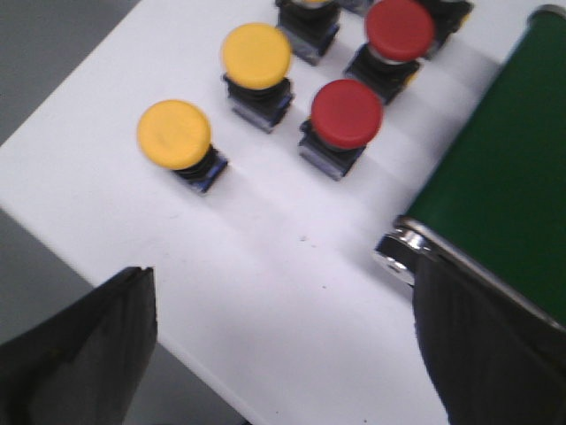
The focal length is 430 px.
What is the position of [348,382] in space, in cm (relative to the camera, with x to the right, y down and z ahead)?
(4.0, 11.7, 27.1)

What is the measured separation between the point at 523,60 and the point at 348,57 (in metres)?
0.12

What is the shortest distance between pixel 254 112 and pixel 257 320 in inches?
5.25

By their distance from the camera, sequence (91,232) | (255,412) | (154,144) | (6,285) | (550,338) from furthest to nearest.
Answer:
(6,285), (91,232), (255,412), (154,144), (550,338)

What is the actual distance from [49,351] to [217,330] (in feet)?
0.71

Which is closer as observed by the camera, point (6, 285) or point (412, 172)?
point (412, 172)

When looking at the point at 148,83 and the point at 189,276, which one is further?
the point at 148,83

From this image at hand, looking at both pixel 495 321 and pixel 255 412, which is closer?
pixel 495 321

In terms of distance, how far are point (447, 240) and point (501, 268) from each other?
0.03 meters

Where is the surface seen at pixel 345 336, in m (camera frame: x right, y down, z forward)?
(0.039, 0.091, 0.277)

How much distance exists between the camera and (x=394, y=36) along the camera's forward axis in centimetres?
23.8

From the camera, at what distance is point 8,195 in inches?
11.43

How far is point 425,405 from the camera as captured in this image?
0.883 feet

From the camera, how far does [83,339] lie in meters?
0.08

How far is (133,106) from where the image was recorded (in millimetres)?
306

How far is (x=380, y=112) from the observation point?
9.03 inches

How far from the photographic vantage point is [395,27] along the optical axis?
0.24 m

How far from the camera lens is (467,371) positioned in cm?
9.1

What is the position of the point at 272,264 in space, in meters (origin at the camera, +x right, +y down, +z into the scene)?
(-0.007, 0.047, 0.285)

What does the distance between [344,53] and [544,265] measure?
19.0 centimetres

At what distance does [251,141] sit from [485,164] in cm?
14.9

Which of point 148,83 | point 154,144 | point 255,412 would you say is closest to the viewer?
point 154,144

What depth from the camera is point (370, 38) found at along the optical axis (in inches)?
9.42
